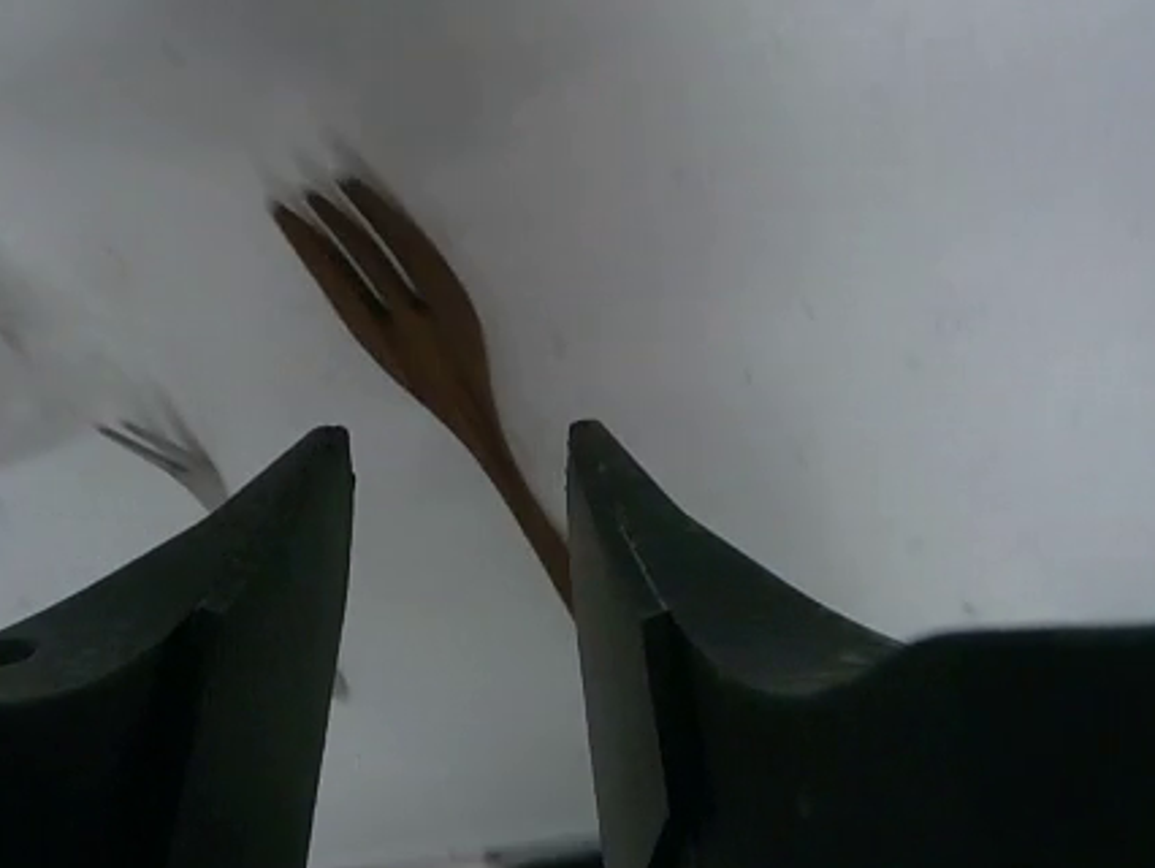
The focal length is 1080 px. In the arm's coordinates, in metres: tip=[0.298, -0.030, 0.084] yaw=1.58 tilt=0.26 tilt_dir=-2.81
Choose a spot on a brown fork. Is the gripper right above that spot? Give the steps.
Brown fork: pixel (378, 269)
Going straight down, the gripper lands at: (495, 219)
Gap right in the picture ≈ -0.022 m
Gap up in the picture ≈ -0.011 m
Picture right, in the arm's axes = (cos(yaw), sin(yaw)) = (cos(1.58), sin(1.58)) = (-0.009, 1.000)
Picture up, in the arm's axes = (-sin(yaw), cos(yaw)) = (-1.000, -0.009)
Move = gap right * picture right + gap up * picture up = -0.022 * (-0.009, 1.000) + (-0.011) * (-1.000, -0.009) = (0.011, -0.022) m
Target = tip + move = (0.298, -0.030) + (0.011, -0.022) = (0.309, -0.052) m
Distance to move = sqrt(0.011^2 + (-0.022)^2) = 0.025 m
Lined up (within 0.02 m)? 0.025 >= 0.02, so no
